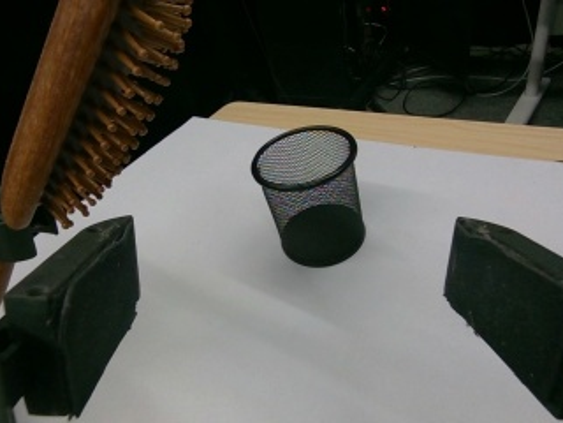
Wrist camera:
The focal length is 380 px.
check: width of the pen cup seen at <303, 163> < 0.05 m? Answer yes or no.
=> No
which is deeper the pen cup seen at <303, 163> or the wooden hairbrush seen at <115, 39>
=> The pen cup
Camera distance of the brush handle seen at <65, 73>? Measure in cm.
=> 13.9 cm
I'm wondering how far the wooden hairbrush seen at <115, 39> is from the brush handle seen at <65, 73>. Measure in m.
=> 0.022 m
